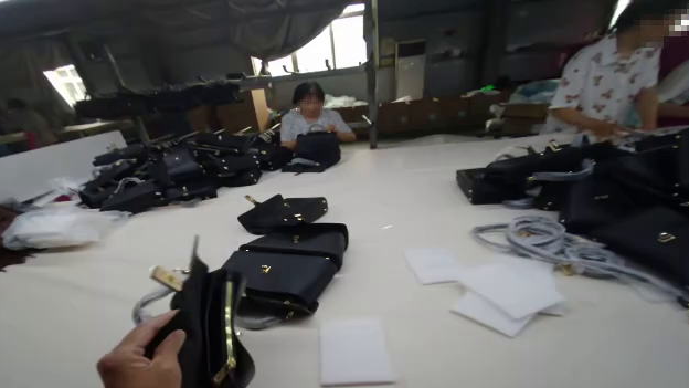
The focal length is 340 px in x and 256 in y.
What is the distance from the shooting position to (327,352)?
1.738 ft

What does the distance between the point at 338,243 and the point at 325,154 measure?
38.47 inches

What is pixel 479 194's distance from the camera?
1.12 m

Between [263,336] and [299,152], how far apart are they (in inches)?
53.18

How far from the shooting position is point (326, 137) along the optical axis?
1869 millimetres

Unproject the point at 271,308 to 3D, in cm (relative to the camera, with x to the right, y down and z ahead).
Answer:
(-14.0, 29.0, 61.5)

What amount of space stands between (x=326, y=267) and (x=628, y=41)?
1.77 meters

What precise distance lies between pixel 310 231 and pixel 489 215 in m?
0.53

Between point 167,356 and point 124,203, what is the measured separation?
3.894 ft

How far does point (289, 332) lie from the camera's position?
57.8 centimetres

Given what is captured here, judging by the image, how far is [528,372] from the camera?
497 mm

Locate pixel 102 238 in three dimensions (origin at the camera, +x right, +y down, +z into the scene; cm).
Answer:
(-77.1, 17.9, 99.5)

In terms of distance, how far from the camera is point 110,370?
0.24 metres

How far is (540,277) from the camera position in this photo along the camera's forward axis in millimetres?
718

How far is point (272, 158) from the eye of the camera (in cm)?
173.0

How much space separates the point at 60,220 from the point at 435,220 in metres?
1.17

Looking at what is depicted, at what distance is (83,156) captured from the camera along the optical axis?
157.7 cm

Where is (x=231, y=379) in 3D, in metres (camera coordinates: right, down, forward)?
(-0.129, 0.282, 0.348)
